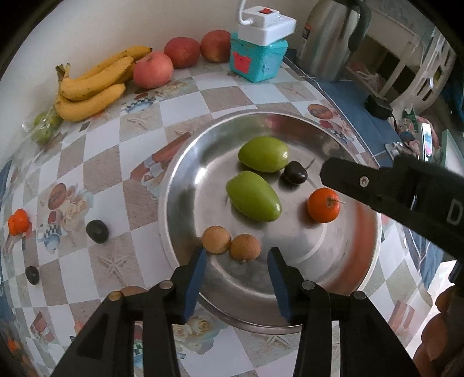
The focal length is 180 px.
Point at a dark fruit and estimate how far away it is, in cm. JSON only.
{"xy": [98, 230], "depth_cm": 14.2}
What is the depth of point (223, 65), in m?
0.277
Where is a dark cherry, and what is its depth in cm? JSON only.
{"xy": [295, 172], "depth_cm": 17.8}
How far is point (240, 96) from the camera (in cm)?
23.8
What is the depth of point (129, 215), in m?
0.168
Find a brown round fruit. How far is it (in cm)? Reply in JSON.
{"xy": [245, 246], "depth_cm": 14.3}
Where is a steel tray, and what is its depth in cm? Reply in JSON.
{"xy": [186, 162], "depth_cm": 16.4}
